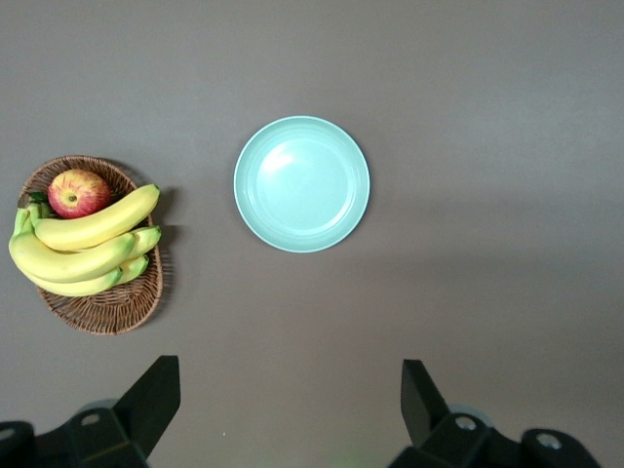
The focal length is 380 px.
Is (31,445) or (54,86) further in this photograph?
(54,86)

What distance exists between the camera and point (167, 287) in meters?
0.614

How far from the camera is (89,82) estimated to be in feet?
1.821

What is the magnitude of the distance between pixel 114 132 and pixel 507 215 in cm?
61.3

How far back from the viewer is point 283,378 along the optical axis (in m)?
0.641

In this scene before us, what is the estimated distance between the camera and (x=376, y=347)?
0.626m

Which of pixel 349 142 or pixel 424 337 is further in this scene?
pixel 424 337

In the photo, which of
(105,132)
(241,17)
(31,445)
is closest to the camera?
(31,445)

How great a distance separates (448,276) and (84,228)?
1.764ft

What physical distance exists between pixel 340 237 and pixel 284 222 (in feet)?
0.294

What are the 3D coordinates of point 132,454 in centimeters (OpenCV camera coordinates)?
(-4.1, 4.9, 8.5)

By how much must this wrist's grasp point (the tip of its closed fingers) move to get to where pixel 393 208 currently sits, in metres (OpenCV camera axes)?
(0.130, -0.108, 0.416)

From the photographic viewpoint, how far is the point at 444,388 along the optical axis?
2.089 feet

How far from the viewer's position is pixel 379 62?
0.541m

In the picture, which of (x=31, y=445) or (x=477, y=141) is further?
(x=477, y=141)

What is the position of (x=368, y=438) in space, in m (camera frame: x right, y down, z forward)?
(0.093, 0.351, 0.660)

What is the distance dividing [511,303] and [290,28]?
54.1cm

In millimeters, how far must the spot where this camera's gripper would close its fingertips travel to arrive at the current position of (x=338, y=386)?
516

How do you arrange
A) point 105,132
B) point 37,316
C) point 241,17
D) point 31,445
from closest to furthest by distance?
point 31,445
point 241,17
point 105,132
point 37,316

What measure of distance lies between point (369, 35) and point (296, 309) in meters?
0.426

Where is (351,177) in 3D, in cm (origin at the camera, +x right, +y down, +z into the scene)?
(5.4, -9.0, 56.3)

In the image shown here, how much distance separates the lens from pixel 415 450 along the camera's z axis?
0.087 metres

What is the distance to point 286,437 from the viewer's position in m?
0.664

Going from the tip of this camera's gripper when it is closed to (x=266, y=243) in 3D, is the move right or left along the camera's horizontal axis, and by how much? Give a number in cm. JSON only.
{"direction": "left", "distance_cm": 6.6}

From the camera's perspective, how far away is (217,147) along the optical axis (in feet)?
1.867

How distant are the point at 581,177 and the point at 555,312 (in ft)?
0.708

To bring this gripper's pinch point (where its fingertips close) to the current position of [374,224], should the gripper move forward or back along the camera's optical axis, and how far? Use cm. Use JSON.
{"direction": "forward", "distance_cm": 42.2}
